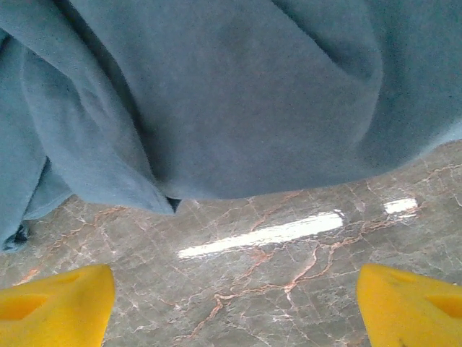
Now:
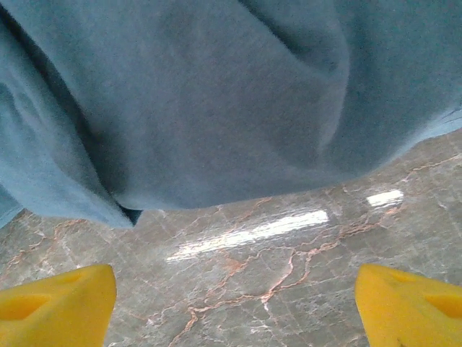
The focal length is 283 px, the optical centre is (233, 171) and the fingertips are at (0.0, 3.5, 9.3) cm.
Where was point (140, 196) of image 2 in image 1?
[183, 186]
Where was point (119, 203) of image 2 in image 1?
[164, 191]
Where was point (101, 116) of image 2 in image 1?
[154, 112]
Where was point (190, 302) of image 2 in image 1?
[217, 290]
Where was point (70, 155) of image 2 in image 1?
[129, 145]
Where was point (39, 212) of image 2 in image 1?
[88, 198]
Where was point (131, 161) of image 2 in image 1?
[178, 154]
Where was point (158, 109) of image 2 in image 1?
[208, 108]
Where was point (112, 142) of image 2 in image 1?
[161, 136]
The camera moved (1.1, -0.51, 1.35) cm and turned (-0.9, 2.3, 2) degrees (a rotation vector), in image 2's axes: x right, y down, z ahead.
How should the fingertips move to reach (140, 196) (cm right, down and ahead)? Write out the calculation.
In image 1: (183, 186)
Lens distortion: small
Without the rotation = (183, 186) rotated by (0.9, -2.3, -2) degrees = (172, 184)
Shift in x = 172 - 140 = 32 px
Pixels from centre = 172 - 233 = -61 px
Depth = (focal length * move right - pixels from centre * move ahead) / shift = (283 * 1.1 - (-61) * 1.35) / 32 = (311.3 - (-82.35)) / 32 = 393.65 / 32 = 12.3 cm
Right of the camera = (x - centre x) * depth / focal length = (140 - 233) * 12.3 / 283 = -4.0 cm
Down from the camera = (y - centre y) * depth / focal length = (196 - 171) * 12.3 / 283 = 1.1 cm
From the fingertips = (right, down, depth) - fingertips = (-4.0, 1.1, 12.3) - (0.0, 3.5, 9.3) = (-4.0, -2.4, 3.0) cm
Between the fingers? no
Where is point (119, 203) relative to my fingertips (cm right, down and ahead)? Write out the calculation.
In image 1: (164, 191)
Lens distortion: small
Without the rotation = (164, 191) rotated by (0.9, -2.3, -2) degrees = (153, 189)
Shift in x = 153 - 119 = 34 px
Pixels from centre = 153 - 233 = -80 px
Depth = (focal length * move right - pixels from centre * move ahead) / shift = (283 * 1.1 - (-80) * 1.35) / 34 = (311.3 - (-108)) / 34 = 419.3 / 34 = 12.3 cm
Right of the camera = (x - centre x) * depth / focal length = (119 - 233) * 12.3 / 283 = -5.0 cm
Down from the camera = (y - centre y) * depth / focal length = (203 - 171) * 12.3 / 283 = 1.4 cm
From the fingertips = (right, down, depth) - fingertips = (-5.0, 1.4, 12.3) - (0.0, 3.5, 9.3) = (-5.0, -2.1, 3.0) cm
Between the fingers? no
